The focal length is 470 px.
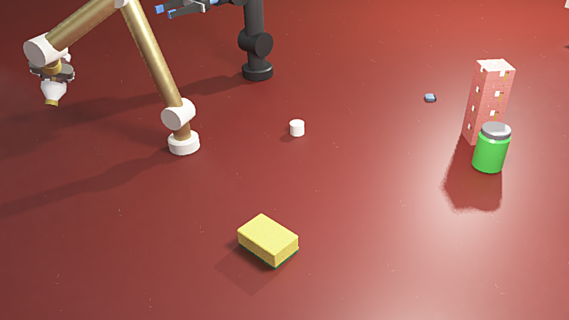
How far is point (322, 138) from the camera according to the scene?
122.3cm

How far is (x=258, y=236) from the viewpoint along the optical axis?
0.868m

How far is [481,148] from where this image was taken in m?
1.044

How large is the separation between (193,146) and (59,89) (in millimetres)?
396

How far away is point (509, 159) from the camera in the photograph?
3.653 feet

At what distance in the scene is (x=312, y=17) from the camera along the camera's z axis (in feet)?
6.742

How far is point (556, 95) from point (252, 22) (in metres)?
0.943

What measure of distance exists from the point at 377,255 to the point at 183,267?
0.363 meters

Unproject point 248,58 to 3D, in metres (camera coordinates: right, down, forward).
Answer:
(-0.114, -0.327, 1.512)

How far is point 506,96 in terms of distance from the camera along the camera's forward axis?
1.095 m

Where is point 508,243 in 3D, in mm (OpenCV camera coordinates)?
(432, 161, 882)

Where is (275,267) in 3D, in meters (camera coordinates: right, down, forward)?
(-0.017, 0.195, 0.847)

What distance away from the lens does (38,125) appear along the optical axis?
4.372 feet

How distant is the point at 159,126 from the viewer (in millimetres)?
1306

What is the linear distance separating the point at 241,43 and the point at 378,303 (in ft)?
3.233

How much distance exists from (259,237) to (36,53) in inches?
24.06

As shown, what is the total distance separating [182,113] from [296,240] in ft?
1.483

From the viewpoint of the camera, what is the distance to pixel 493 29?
1863mm
